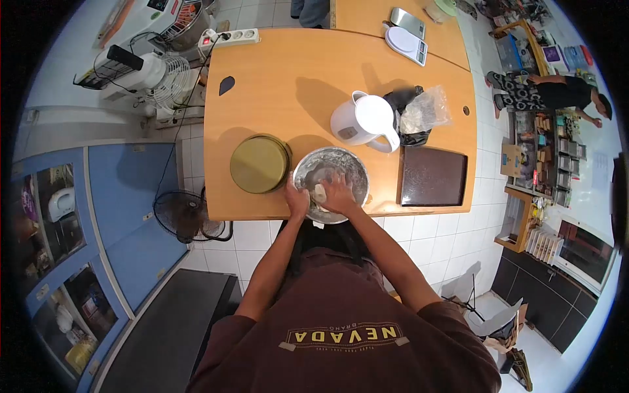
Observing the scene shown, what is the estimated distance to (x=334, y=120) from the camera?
61.7 cm

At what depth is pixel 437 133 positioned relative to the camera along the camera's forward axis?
71.0cm

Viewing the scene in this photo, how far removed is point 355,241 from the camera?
0.58 meters

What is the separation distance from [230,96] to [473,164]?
3.534 ft

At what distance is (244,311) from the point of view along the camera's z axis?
13.02 inches

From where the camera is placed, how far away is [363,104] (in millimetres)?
448

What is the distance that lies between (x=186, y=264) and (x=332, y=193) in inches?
51.15

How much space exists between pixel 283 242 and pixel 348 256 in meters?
0.17

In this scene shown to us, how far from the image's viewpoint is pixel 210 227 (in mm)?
1131

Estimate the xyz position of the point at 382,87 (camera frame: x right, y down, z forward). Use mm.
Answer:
(237, -435, 634)

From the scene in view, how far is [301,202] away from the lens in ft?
1.86

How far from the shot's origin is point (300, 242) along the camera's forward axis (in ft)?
1.81

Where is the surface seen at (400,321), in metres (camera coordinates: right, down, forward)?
(0.123, 0.176, 0.246)

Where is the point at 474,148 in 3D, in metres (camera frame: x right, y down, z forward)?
(0.752, -0.268, 0.728)

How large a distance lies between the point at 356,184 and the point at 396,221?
3.385 ft

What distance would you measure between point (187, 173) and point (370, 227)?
138.6 centimetres

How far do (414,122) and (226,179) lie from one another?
681 mm

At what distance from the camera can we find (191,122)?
1.16 metres
